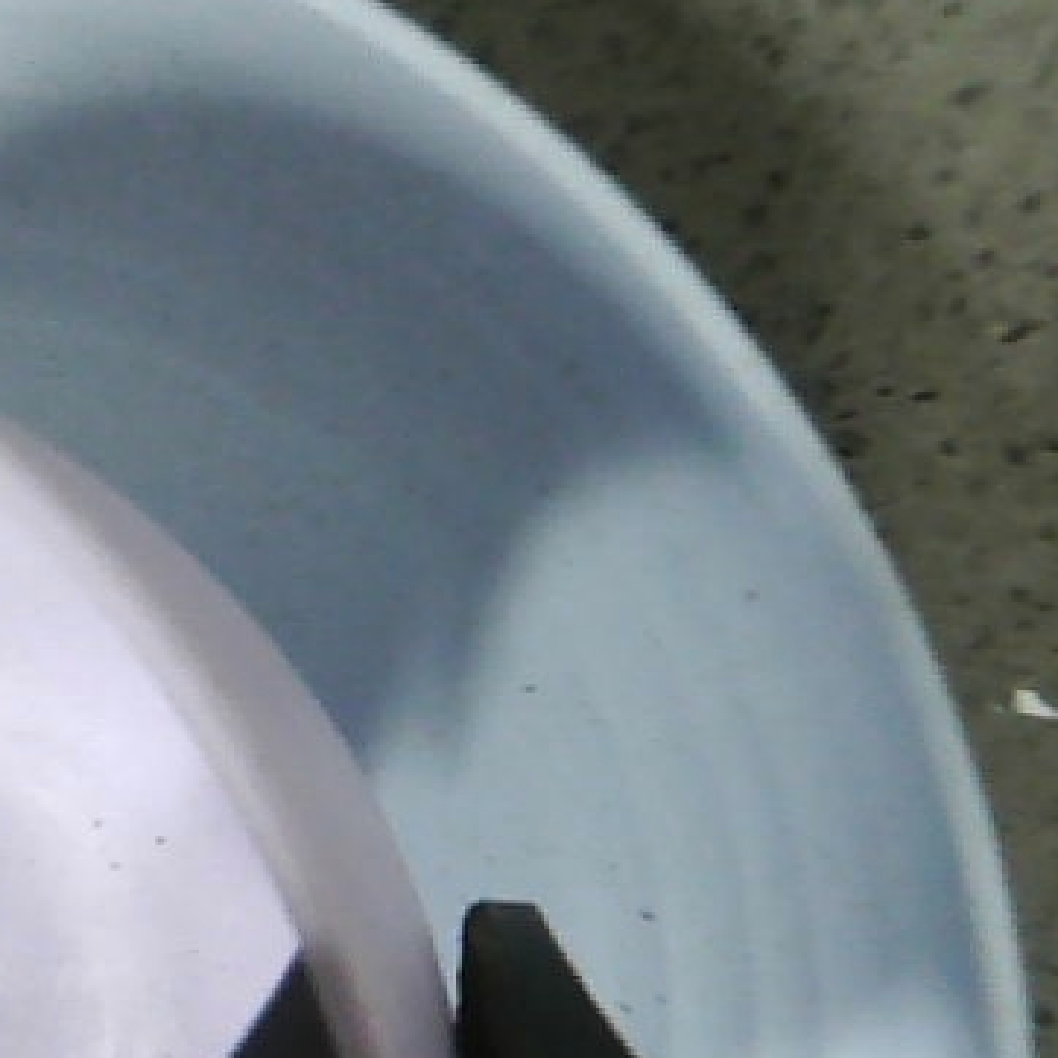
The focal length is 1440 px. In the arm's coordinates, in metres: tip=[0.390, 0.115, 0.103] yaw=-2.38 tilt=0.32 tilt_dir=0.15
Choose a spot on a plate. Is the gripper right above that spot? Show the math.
Plate: pixel (241, 244)
Going straight down, the gripper lands at: (506, 894)
Offset right in the picture: about -0.031 m
Offset up in the picture: about 0.065 m
Picture right, in the arm's axes = (cos(yaw), sin(yaw)) = (cos(-2.38), sin(-2.38)) = (-0.724, -0.690)
Picture up, in the arm's axes = (-sin(yaw), cos(yaw)) = (0.690, -0.724)
Move = offset right * picture right + offset up * picture up = -0.031 * (-0.724, -0.690) + 0.065 * (0.690, -0.724) = (0.067, -0.026) m
Goal = tip + move = (0.390, 0.115) + (0.067, -0.026) = (0.457, 0.089) m
Length of the move = sqrt(0.067^2 + (-0.026)^2) = 0.072 m
Lined up (within 0.02 m)? 0.072 >= 0.02, so no
